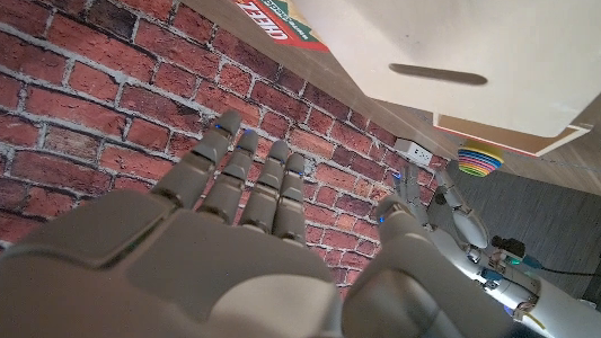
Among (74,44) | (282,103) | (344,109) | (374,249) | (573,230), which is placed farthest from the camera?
(573,230)

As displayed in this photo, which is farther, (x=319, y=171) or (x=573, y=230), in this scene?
(x=573, y=230)

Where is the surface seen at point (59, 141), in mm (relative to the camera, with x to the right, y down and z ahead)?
(-573, -61, 566)

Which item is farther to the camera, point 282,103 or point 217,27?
point 282,103

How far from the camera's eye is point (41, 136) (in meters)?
0.548

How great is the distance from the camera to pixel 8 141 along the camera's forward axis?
1.716 feet

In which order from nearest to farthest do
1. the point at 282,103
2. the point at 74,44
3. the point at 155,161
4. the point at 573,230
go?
the point at 74,44 → the point at 155,161 → the point at 282,103 → the point at 573,230

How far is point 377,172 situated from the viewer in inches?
41.61

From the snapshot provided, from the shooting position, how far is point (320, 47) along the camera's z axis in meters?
0.373

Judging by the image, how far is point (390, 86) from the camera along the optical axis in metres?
0.228

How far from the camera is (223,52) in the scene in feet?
2.179

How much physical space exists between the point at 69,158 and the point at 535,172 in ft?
3.991

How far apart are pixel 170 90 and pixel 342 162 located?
605mm

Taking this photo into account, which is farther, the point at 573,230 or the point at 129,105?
the point at 573,230

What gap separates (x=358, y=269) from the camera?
1.158m

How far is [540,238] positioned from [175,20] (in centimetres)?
263.6

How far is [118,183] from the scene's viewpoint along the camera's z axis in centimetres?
63.3

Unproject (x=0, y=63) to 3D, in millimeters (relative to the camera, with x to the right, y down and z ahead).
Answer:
(-617, -200, 482)

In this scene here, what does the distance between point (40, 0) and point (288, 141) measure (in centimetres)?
64.1

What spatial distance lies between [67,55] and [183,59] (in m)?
0.238

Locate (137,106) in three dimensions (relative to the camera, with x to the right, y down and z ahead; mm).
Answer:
(-414, -146, 614)

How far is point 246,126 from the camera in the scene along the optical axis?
2.440ft

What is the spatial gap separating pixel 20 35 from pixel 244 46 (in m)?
0.469
